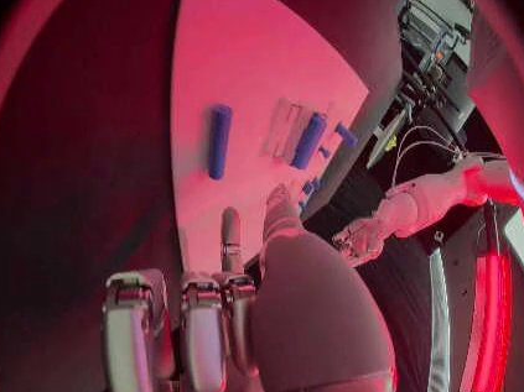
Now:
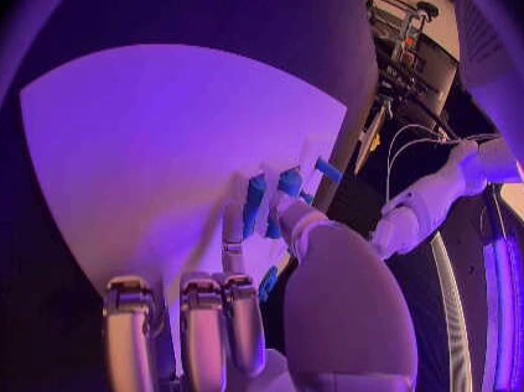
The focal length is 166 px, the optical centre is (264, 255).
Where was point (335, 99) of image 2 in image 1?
[359, 78]
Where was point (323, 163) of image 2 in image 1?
[344, 129]
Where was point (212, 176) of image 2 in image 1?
[268, 90]
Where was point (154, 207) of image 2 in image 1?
[230, 88]
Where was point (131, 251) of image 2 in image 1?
[205, 112]
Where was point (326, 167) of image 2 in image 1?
[346, 133]
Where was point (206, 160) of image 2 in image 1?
[268, 76]
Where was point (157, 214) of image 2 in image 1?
[230, 95]
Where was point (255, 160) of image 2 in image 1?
[295, 95]
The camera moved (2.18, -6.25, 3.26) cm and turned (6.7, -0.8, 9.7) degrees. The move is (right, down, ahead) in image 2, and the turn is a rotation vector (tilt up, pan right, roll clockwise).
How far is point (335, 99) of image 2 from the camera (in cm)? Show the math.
In image 1: (359, 78)
Lens distortion: too large to triangulate
Estimated depth ≈ 19.7 cm
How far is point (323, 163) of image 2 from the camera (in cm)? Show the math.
In image 1: (344, 129)
Lens distortion: too large to triangulate
Estimated depth ≈ 23.5 cm
